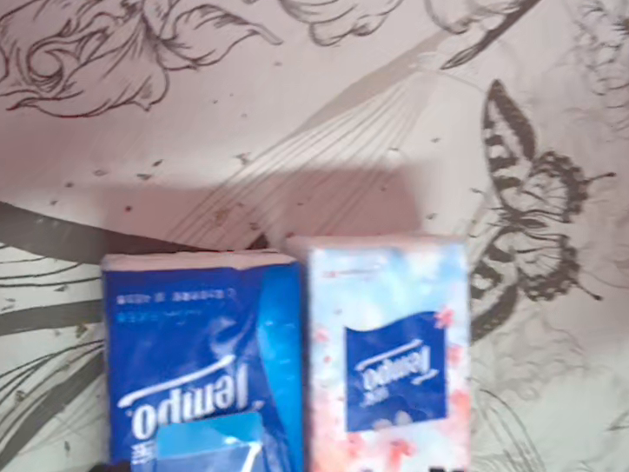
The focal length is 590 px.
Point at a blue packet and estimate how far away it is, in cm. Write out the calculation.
Location: (203, 312)
Edges: (110, 419), (301, 411)
Apparent span = sqrt((301 - 110)**2 + (419 - 411)**2) = 191 px
Physical span ~ 4.7 cm
Distance from the camera = focal length * physical span / apparent span = 590 * 4.7 / 191 = 14.5 cm
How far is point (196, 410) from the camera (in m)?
0.141
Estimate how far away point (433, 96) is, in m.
0.195
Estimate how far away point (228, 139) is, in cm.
17.3
